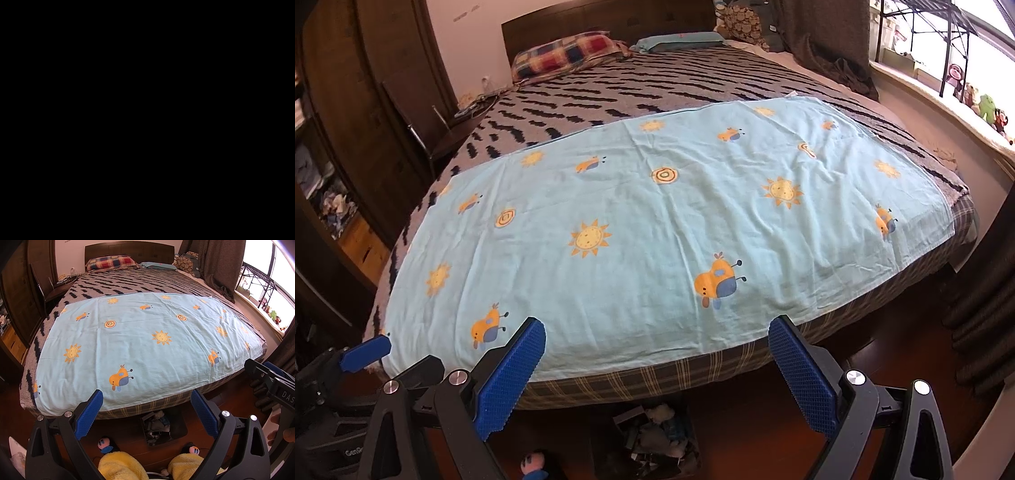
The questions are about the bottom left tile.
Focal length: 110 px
deeper object, the double bed at (128,286) vs the spot at (179,450):
the double bed at (128,286)
depth reading for the light blue sheet at (140,343):
336 millimeters
closest between the spot at (107,440) and the spot at (96,387):
the spot at (96,387)
Distance (the double bed at (128,286), the light blue sheet at (140,343)):
588 millimeters
